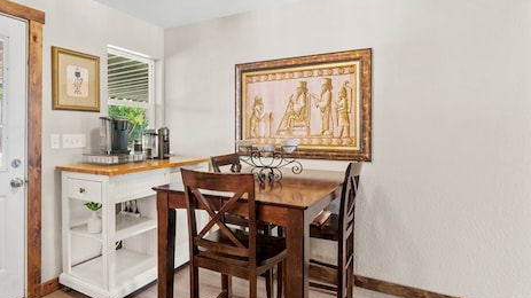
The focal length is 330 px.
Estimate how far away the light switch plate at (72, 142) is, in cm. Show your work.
Edge pixels: (61, 141), (86, 141)
Real span ~ 20.1 cm
Span in the image = 86 - 61 = 25 px
Distance from the camera = focal length * real span / span in the image = 330 * 20.1 / 25 = 265.3 cm
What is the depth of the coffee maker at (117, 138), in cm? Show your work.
Edge pixels: (115, 117), (115, 155)
Real span ~ 31.6 cm
Span in the image = 155 - 117 = 38 px
Distance from the camera = focal length * real span / span in the image = 330 * 31.6 / 38 = 274.4 cm
